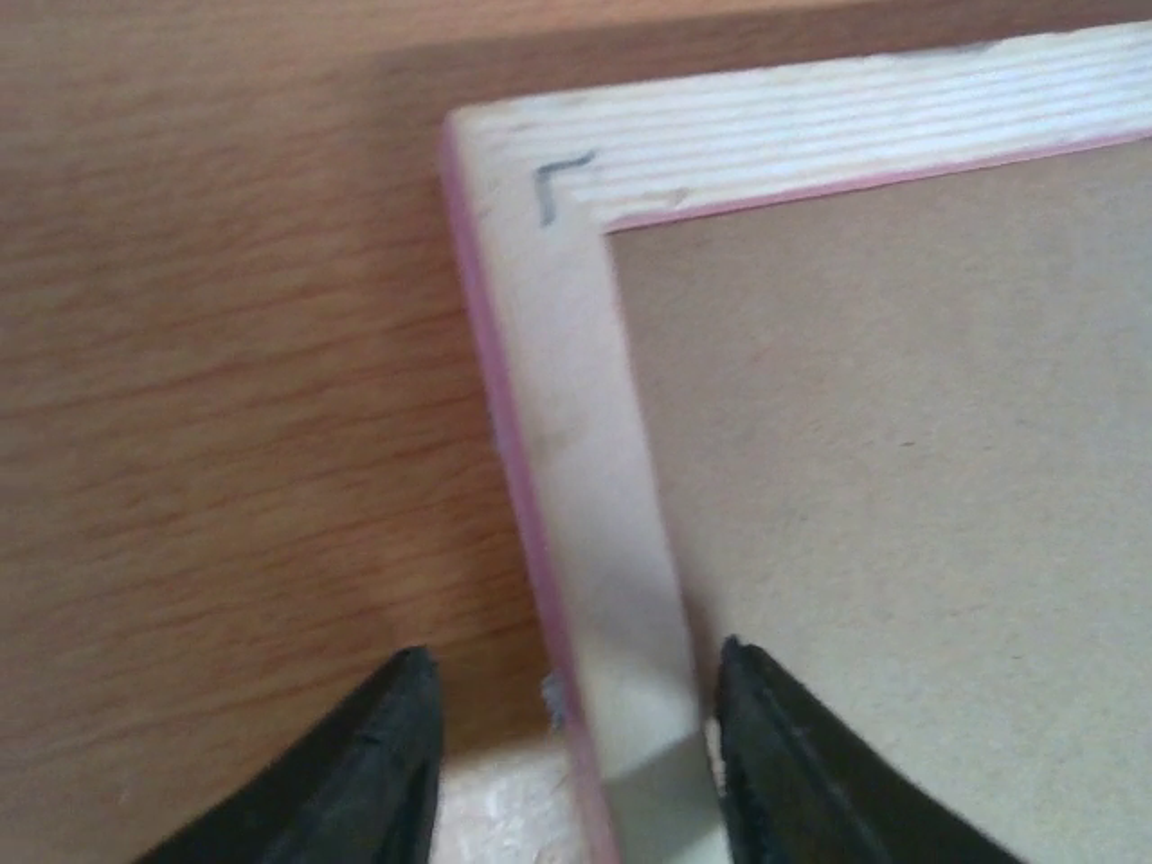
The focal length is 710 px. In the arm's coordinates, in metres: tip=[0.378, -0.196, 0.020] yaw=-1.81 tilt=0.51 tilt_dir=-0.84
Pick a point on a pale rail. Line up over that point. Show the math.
Pale rail: at (576, 414)
Going straight down, the gripper lands at: (579, 692)
Error right in the picture ≈ -0.003 m
Error up in the picture ≈ 0.037 m
Picture right, in the arm's axes = (cos(yaw), sin(yaw)) = (cos(-1.81), sin(-1.81)) = (-0.237, -0.972)
Picture up, in the arm's axes = (-sin(yaw), cos(yaw)) = (0.972, -0.237)
Move = error right × picture right + error up × picture up = -0.003 × (-0.237, -0.972) + 0.037 × (0.972, -0.237) = (0.037, -0.006) m
New position = tip + move = (0.378, -0.196) + (0.037, -0.006) = (0.415, -0.202) m
Length of the move = √(0.037² + (-0.006)²) = 0.037 m
Lined up before moving (within 0.02 m)? 0.037 ≥ 0.02, so no
